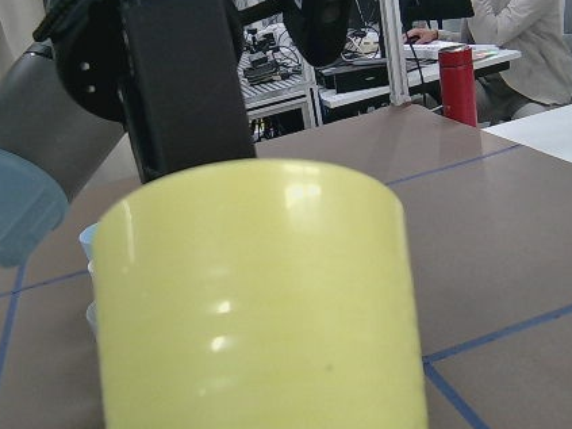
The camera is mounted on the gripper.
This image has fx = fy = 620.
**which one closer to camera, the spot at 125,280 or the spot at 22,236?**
spot at 125,280

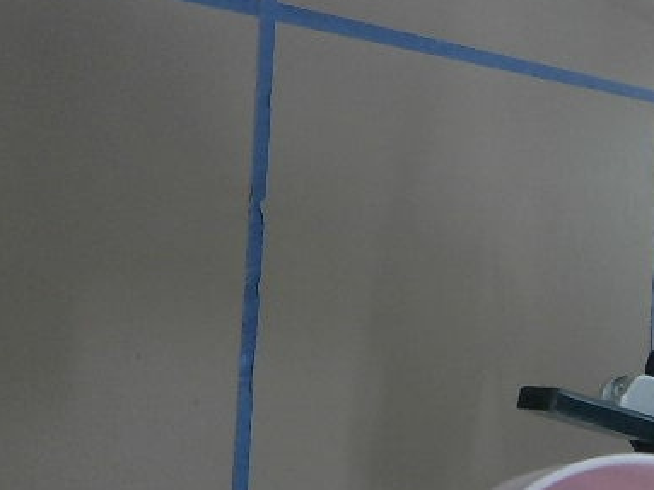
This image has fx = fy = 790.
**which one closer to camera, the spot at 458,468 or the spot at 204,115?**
spot at 204,115

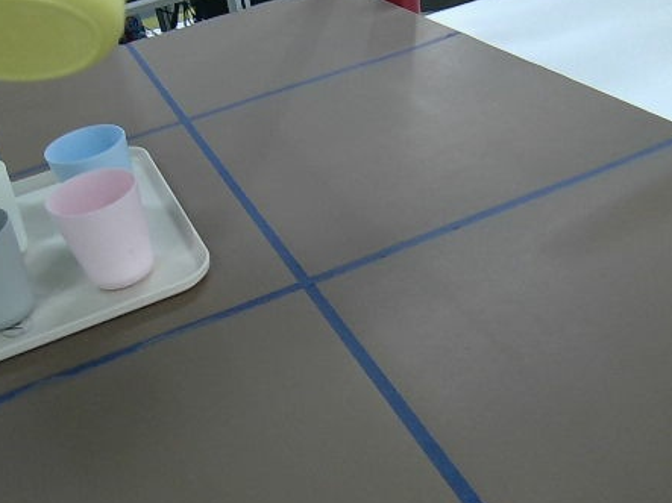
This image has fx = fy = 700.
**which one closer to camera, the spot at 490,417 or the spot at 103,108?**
spot at 490,417

